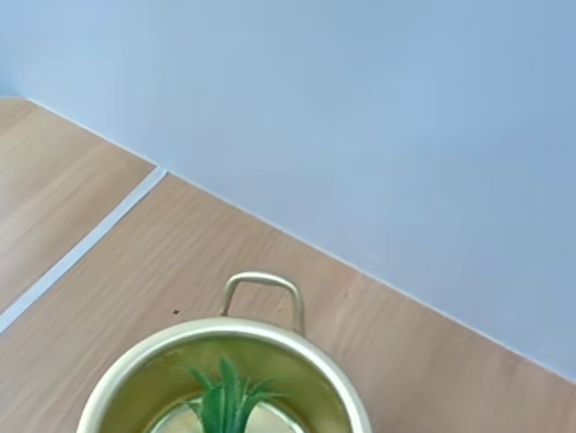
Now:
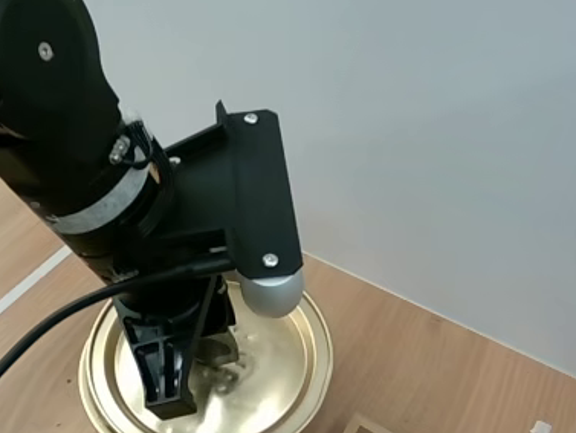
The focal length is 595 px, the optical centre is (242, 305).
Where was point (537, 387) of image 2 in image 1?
out of view
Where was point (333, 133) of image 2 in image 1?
[401, 135]
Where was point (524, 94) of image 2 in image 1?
out of view
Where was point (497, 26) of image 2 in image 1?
out of view
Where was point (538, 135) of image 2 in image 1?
out of view
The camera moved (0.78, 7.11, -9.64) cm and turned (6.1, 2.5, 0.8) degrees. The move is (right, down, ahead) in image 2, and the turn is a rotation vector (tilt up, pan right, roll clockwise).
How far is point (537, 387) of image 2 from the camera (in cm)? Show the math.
Same point in image 1: out of view, so can't triangulate
Estimated depth ≈ 49.4 cm
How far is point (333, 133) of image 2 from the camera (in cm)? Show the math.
Same point in image 1: (401, 135)
Lens distortion: small
Without the rotation = (401, 135) rotated by (-6.1, -2.5, -0.8) degrees = (368, 201)
Parallax in y = 201 - 133 = 68 px
Pixels from centre = 201 - 305 = -104 px
Depth = (focal length * move down - pixels from centre * move ahead) / parallax = (595 * 7.11 - (-104) * (-9.64)) / 68 = (4230.45 - 1002.56) / 68 = 3227.89 / 68 = 47.5 cm
